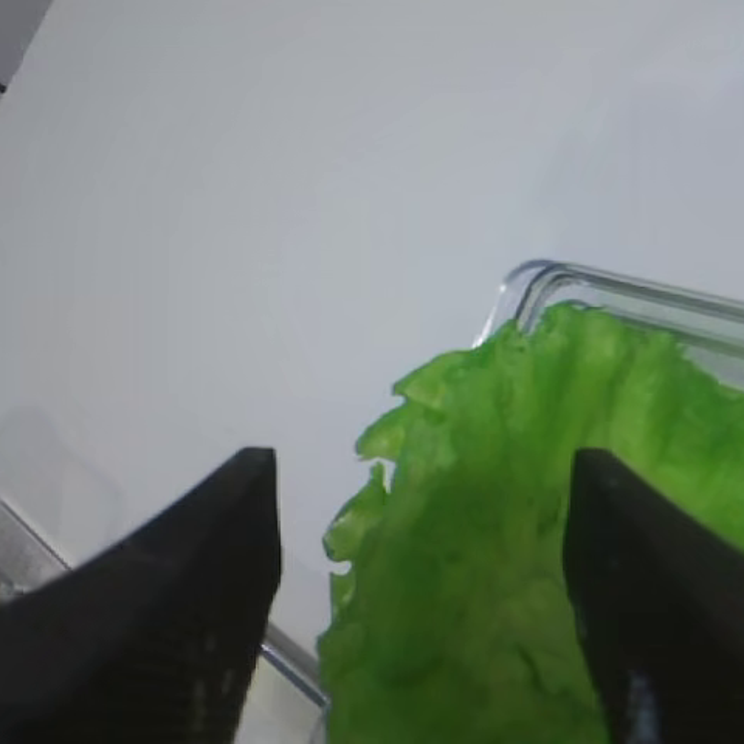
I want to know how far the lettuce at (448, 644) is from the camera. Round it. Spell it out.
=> fifteen centimetres
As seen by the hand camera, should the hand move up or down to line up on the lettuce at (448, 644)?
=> down
